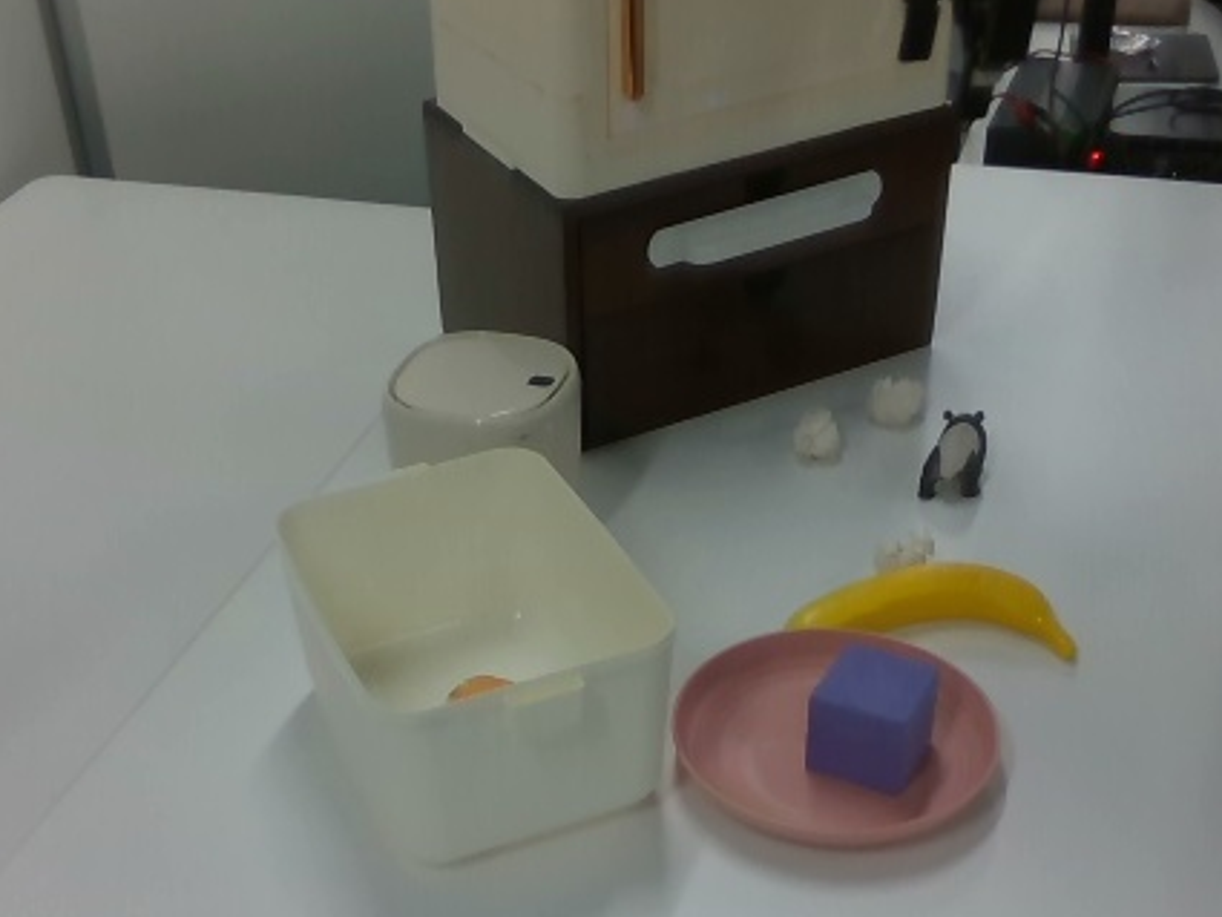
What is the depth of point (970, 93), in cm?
109.9
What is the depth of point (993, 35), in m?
1.05
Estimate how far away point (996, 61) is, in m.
1.06
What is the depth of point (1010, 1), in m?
1.04
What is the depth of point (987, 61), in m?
1.06
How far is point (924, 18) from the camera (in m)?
1.16
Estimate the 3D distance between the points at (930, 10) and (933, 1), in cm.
0.6
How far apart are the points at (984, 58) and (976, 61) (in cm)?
1.7
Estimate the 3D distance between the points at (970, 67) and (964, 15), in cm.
3.2
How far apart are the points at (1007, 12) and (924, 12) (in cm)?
12.3
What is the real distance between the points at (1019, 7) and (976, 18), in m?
0.04
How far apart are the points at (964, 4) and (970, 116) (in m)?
0.07
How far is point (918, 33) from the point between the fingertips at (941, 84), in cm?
4.6
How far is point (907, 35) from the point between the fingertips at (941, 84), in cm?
4.7
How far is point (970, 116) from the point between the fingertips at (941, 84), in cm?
5.0
